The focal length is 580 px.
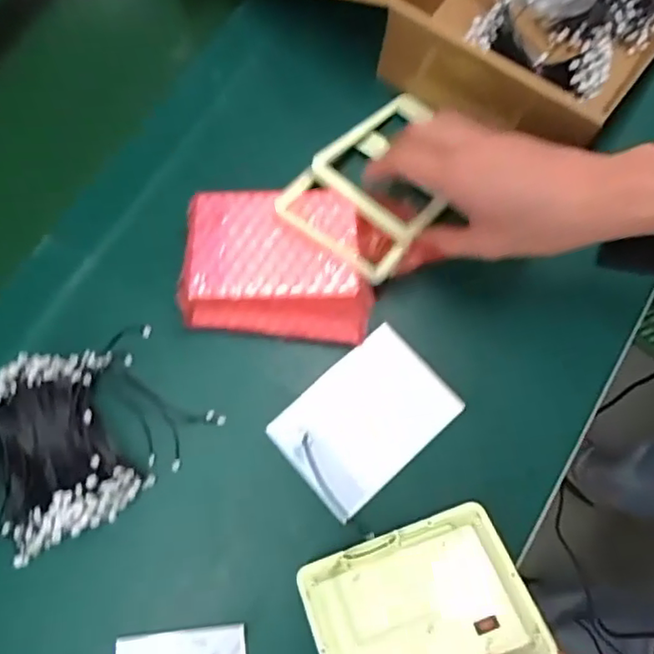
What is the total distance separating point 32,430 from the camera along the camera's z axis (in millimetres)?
399

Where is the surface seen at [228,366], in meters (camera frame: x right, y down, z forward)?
(-0.077, 0.031, 0.451)

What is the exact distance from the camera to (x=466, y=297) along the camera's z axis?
0.481 meters

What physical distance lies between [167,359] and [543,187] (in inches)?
11.66

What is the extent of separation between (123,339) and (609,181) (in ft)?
1.177

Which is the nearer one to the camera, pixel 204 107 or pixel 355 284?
pixel 355 284

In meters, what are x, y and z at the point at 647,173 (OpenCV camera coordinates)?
(0.189, -0.092, 0.357)

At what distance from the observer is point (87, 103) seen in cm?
54.5

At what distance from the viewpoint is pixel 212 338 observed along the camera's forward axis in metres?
0.455

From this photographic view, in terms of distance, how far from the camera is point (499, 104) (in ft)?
1.682

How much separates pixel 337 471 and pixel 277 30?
368mm

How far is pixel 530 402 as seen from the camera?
18.40 inches

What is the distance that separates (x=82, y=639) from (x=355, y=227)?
0.346 m

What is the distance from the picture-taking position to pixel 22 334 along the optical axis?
1.493 ft

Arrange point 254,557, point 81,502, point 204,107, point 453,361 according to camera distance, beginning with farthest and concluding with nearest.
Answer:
point 204,107, point 453,361, point 254,557, point 81,502

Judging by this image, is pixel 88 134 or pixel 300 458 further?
pixel 88 134

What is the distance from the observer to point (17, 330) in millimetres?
456

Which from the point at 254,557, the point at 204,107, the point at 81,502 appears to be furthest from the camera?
the point at 204,107

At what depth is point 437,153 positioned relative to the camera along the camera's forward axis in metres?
0.405

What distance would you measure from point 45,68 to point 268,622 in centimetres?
52.4

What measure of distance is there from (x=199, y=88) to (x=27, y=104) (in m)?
0.170

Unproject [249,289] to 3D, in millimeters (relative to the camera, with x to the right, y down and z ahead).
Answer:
(-58, -28, 430)

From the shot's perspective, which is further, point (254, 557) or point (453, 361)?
point (453, 361)
